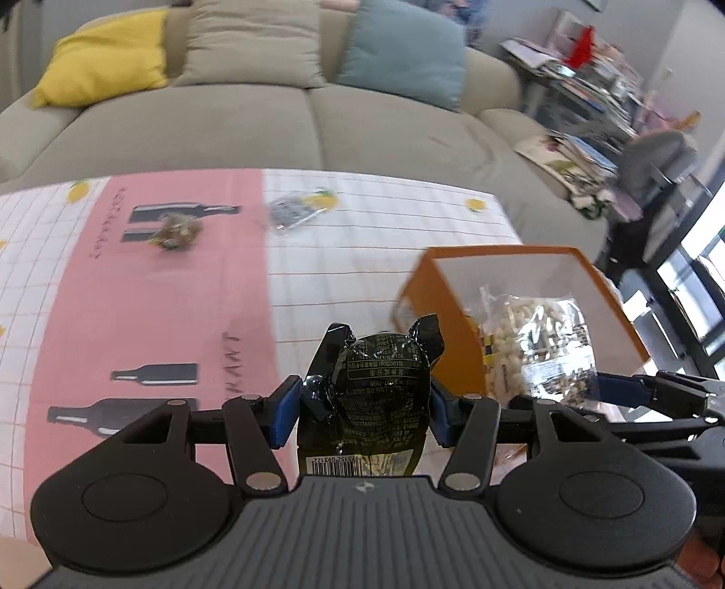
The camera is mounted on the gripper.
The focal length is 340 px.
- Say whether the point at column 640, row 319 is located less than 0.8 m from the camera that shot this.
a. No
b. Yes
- a
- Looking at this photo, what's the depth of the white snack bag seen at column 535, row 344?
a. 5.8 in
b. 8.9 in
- a
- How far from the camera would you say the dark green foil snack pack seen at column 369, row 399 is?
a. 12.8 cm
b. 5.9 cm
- a
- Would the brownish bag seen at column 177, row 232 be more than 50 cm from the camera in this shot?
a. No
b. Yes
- a
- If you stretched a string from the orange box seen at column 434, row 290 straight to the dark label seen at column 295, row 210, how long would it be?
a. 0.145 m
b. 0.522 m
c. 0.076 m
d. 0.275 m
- d
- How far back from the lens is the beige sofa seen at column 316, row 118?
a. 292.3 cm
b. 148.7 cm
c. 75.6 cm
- c
